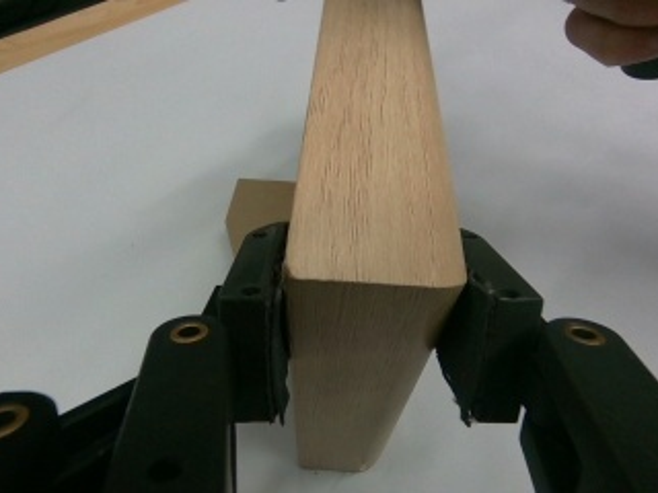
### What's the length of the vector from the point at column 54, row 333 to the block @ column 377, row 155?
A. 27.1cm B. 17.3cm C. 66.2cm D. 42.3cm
B

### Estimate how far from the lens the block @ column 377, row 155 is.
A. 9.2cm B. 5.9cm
A

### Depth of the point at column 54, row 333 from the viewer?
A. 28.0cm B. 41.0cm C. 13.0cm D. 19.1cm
D

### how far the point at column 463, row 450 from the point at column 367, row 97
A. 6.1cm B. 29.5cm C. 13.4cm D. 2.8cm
C

